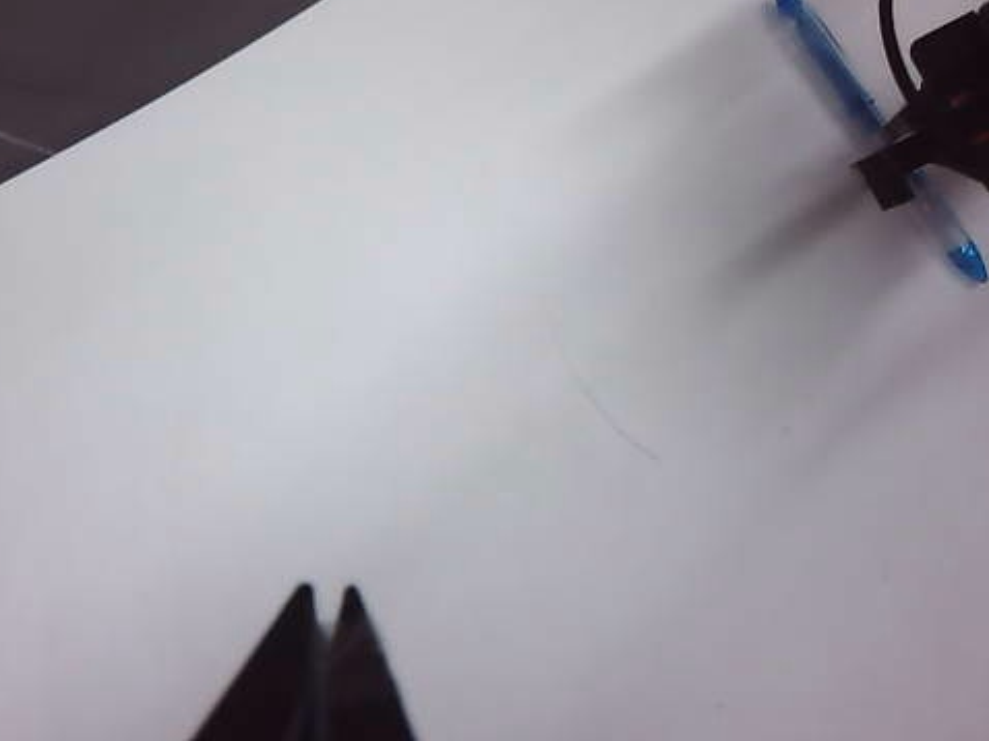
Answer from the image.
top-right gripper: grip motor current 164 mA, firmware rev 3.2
Question: Left or right: where is the pen seen at (828, 75) relative to the jaws?
Answer: right

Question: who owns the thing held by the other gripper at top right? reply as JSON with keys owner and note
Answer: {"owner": null, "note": "can't tell who owns it from the photo"}

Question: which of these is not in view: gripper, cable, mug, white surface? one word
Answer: mug

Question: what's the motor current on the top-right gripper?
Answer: The top-right gripper's motor current is 164 mA.

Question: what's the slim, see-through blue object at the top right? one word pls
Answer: pen

